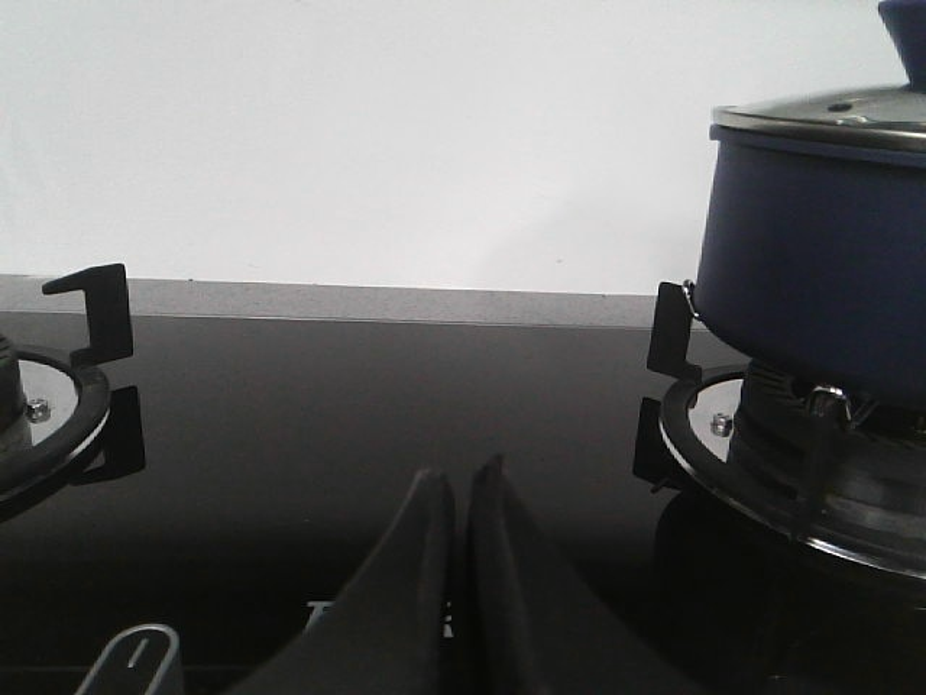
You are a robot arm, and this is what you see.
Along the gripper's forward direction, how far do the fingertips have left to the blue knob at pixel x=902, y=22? 190 mm
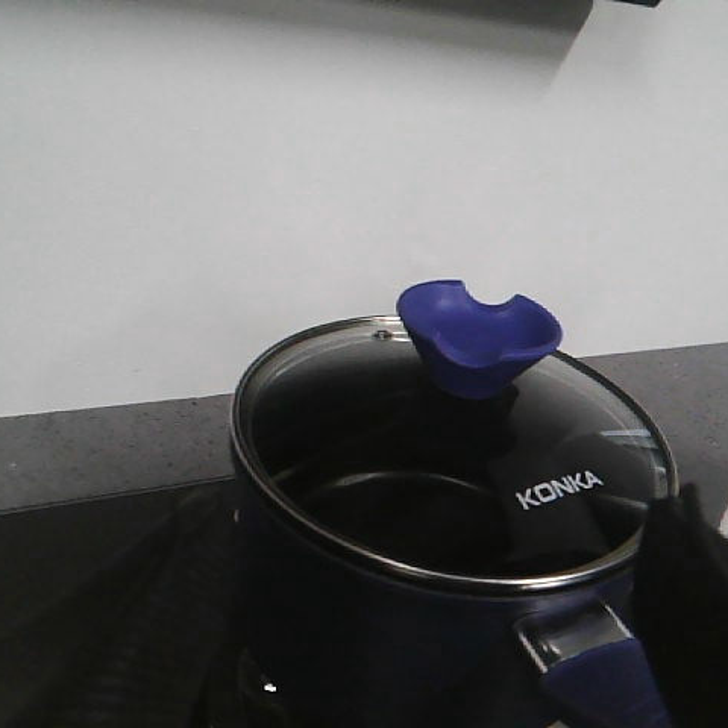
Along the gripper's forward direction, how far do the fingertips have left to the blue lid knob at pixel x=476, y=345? 161 mm
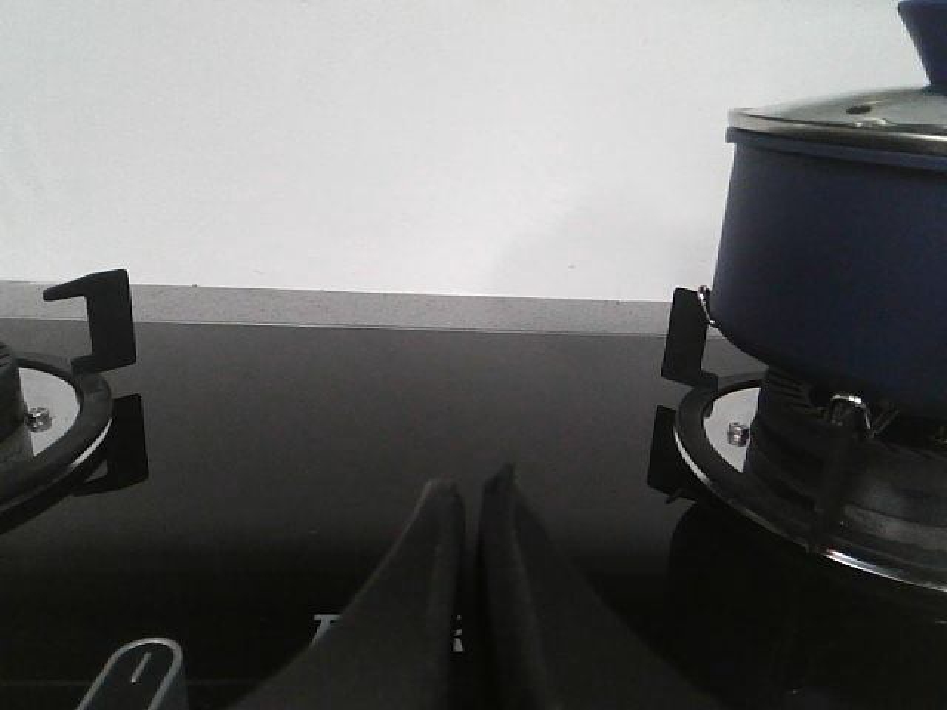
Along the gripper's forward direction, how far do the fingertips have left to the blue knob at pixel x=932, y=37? 187 mm
